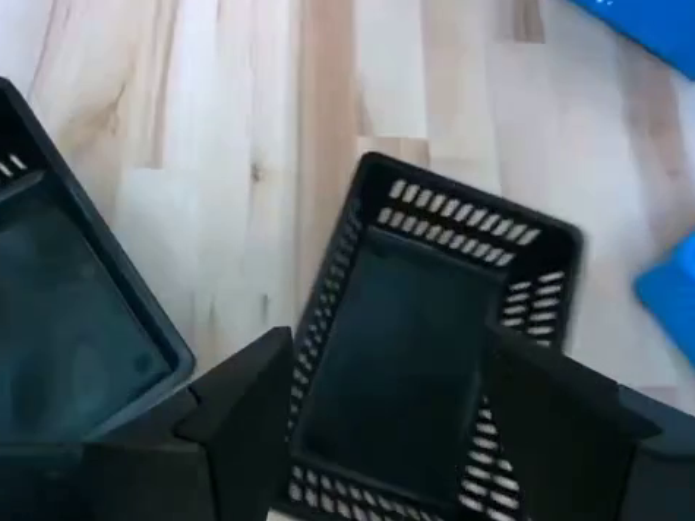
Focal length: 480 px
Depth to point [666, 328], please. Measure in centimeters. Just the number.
27.0
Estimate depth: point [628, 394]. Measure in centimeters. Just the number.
7.1
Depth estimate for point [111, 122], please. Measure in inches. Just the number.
10.5
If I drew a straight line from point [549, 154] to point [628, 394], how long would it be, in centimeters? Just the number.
25.9
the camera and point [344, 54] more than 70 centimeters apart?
No.
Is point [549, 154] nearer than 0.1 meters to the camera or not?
No.
